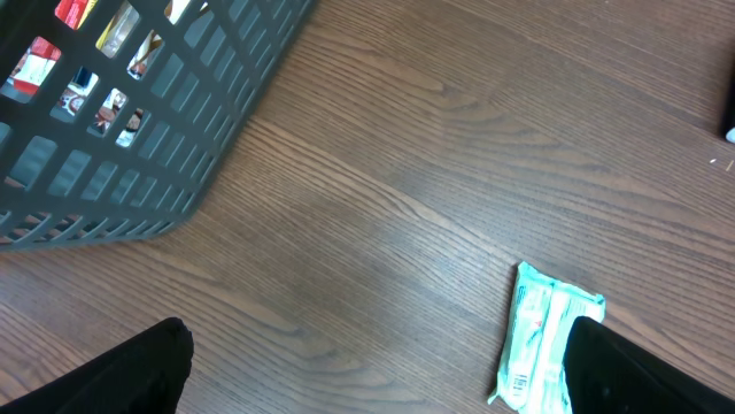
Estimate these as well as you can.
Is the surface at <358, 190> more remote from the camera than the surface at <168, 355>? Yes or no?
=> yes
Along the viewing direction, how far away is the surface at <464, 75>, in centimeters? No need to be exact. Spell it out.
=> thirty-nine centimetres
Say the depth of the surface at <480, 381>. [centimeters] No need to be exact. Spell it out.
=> thirty-five centimetres
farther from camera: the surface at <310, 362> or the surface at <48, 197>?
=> the surface at <310, 362>
